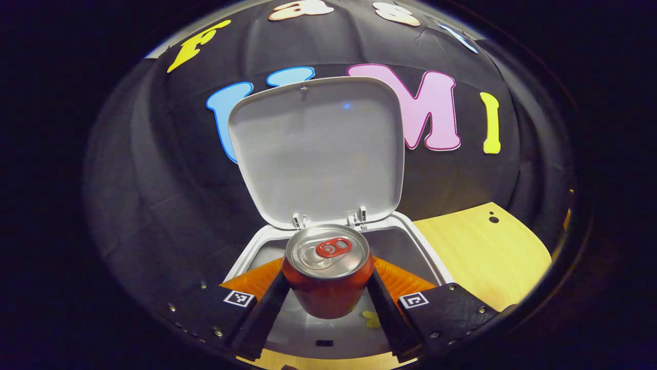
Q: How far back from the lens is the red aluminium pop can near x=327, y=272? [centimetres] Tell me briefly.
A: It's roughly 8.7 centimeters from the lens.
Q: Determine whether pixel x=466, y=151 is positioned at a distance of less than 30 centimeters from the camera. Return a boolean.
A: false
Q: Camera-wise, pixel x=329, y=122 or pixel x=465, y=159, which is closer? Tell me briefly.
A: It's pixel x=329, y=122.
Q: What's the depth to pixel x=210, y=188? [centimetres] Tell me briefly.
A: Approximately 51.3 centimeters.
